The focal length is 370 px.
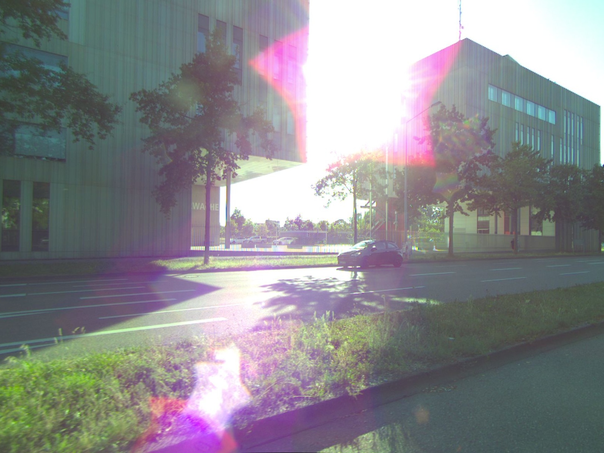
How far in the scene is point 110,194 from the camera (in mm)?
21995

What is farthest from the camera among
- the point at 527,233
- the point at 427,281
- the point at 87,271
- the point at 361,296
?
the point at 527,233

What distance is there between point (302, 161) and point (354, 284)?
2042 centimetres

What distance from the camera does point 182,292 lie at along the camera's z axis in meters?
9.21

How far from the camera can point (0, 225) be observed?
1908cm

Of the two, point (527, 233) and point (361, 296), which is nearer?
point (361, 296)

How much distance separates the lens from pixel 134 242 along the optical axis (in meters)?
22.7

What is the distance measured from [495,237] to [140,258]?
42.0 meters

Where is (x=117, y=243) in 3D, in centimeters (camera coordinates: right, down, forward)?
(-1118, 97, 2219)

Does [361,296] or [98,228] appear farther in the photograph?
[98,228]

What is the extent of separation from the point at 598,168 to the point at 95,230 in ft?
181

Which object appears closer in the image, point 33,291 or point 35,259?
point 33,291

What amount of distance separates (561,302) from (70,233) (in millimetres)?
22675

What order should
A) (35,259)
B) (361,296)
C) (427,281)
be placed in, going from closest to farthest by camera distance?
(361,296)
(427,281)
(35,259)

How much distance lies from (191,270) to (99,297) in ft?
25.4

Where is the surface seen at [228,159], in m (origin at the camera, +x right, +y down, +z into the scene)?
(-4.00, -3.52, 20.25)

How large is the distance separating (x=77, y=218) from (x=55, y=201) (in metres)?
1.35

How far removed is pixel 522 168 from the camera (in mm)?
32588

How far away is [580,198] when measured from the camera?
46.1 meters

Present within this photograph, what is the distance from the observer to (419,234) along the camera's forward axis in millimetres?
38330

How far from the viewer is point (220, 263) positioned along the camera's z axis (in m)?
17.6

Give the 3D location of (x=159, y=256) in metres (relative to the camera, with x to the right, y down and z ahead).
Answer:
(-8.53, 1.72, 22.00)

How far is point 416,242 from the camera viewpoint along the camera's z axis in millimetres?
37958
